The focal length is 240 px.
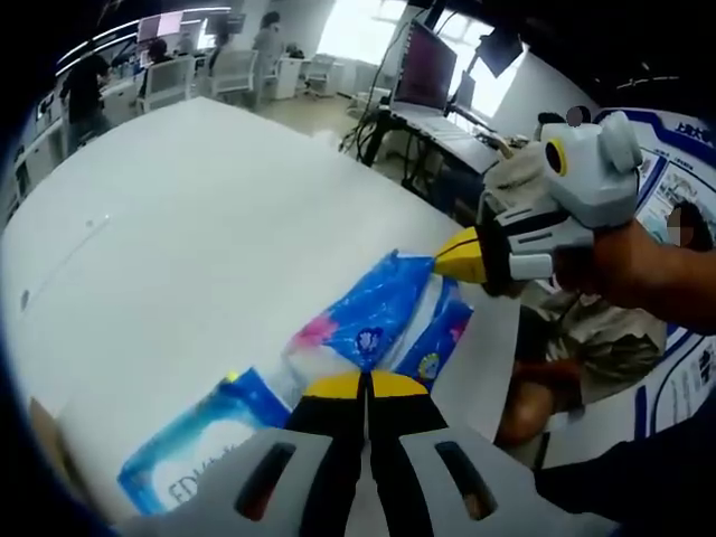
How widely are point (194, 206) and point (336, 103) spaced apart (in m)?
4.101

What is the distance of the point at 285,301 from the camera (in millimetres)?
221

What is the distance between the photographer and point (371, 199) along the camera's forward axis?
37.8 centimetres

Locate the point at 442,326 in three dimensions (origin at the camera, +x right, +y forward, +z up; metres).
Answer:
(0.050, 0.148, -0.039)

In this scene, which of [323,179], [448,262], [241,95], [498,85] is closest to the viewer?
[448,262]

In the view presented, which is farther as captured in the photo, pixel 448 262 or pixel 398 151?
pixel 398 151

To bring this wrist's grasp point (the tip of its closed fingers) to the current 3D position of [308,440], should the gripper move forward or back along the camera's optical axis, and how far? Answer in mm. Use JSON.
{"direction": "back", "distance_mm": 70}

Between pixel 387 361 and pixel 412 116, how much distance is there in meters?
0.521

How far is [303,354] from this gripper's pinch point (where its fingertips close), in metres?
0.035

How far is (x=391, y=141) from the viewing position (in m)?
2.265

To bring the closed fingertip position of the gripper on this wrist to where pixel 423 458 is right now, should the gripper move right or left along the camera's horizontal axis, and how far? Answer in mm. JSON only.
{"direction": "right", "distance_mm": 17}

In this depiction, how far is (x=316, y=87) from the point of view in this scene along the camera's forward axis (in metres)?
3.256

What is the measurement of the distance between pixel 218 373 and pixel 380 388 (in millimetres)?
153

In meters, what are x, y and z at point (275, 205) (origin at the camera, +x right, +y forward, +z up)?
(-0.125, 0.300, 0.084)

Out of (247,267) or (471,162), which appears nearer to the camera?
(247,267)

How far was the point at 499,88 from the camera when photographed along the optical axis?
102.18 inches

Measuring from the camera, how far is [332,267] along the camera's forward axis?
0.265 m

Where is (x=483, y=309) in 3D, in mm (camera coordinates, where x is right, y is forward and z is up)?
(165, 301, -60)

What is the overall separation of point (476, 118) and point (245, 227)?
53.89 inches

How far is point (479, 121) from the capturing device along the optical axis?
1042 millimetres

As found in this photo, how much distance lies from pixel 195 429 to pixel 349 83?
489.0 centimetres

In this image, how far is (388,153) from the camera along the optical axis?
2384 millimetres

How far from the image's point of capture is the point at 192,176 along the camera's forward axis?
28.6 centimetres

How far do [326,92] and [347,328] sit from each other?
467.2 cm

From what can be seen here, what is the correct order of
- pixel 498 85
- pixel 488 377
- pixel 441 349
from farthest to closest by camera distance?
pixel 498 85, pixel 488 377, pixel 441 349

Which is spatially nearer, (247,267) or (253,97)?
(247,267)

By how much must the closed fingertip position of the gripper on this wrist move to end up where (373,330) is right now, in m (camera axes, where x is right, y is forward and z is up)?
(0.006, 0.010, 0.013)
